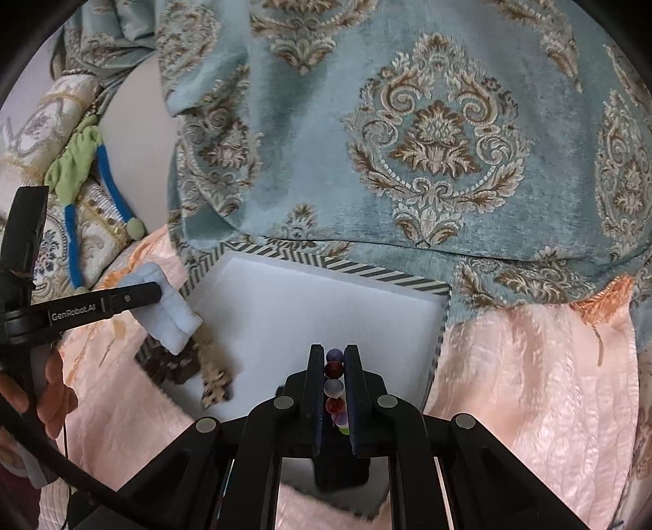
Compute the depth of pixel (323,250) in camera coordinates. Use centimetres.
32.5 cm.

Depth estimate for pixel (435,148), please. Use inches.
It's about 9.0 in away.

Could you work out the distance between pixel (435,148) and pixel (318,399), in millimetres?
Somewhere around 273 mm.

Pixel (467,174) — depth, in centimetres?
I'd say 22.5 cm.

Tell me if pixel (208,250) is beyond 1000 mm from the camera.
no

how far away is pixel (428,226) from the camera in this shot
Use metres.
It's about 0.270 m away.

